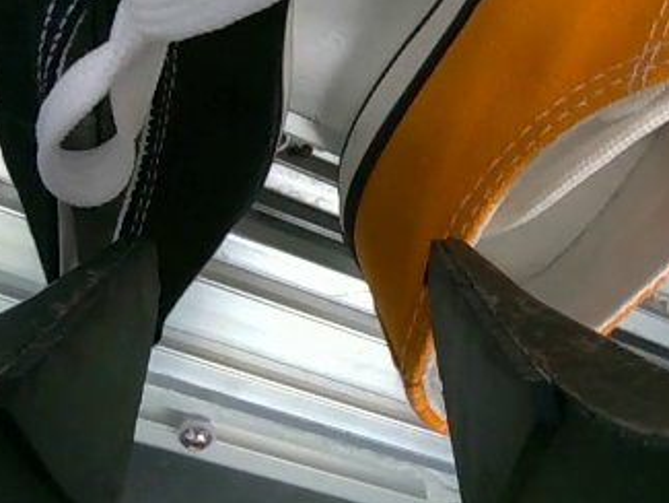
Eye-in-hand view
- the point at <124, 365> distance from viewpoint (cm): 13.3
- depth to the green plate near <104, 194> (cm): Not in frame.
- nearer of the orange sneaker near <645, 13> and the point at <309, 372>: orange sneaker near <645, 13>
